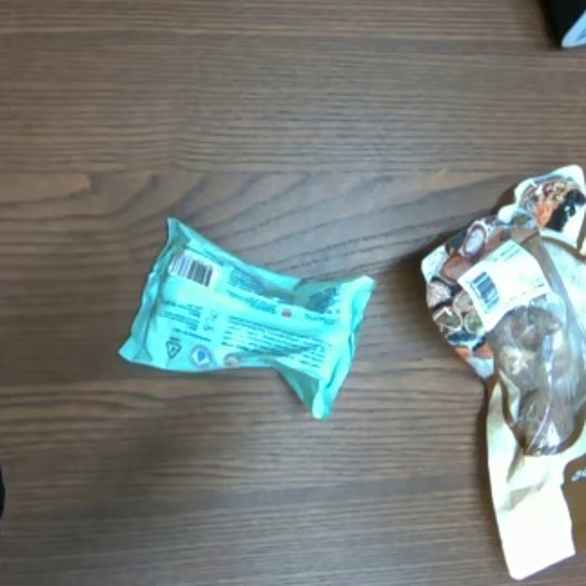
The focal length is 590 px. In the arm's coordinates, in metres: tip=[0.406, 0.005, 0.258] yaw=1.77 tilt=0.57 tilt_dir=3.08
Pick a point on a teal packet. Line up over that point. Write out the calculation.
Teal packet: at (231, 316)
Spot straight below the gripper: (233, 365)
Error right in the picture ~ -0.002 m
Error up in the picture ~ 0.027 m
Picture right, in the arm's axes = (cos(yaw), sin(yaw)) = (cos(1.77), sin(1.77)) = (-0.198, 0.980)
Picture up, in the arm's axes = (-sin(yaw), cos(yaw)) = (-0.980, -0.198)
Move = error right * picture right + error up * picture up = -0.002 * (-0.198, 0.980) + 0.027 * (-0.980, -0.198) = (-0.026, -0.007) m
Target = tip + move = (0.406, 0.005) + (-0.026, -0.007) = (0.380, -0.002) m
Length of the move = sqrt((-0.026)**2 + (-0.007)**2) = 0.027 m
Already lined up (within 0.02 m)? 0.027 >= 0.02, so no
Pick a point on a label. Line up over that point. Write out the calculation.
Label: at (505, 282)
Spot straight below the gripper: (233, 365)
Error right in the picture ~ 0.158 m
Error up in the picture ~ 0.048 m
Picture right, in the arm's axes = (cos(yaw), sin(yaw)) = (cos(1.77), sin(1.77)) = (-0.198, 0.980)
Picture up, in the arm's axes = (-sin(yaw), cos(yaw)) = (-0.980, -0.198)
Move = error right * picture right + error up * picture up = 0.158 * (-0.198, 0.980) + 0.048 * (-0.980, -0.198) = (-0.078, 0.145) m
Target = tip + move = (0.406, 0.005) + (-0.078, 0.145) = (0.328, 0.150) m
Length of the move = sqrt((-0.078)**2 + 0.145**2) = 0.165 m
Already lined up (within 0.02 m)? 0.165 >= 0.02, so no
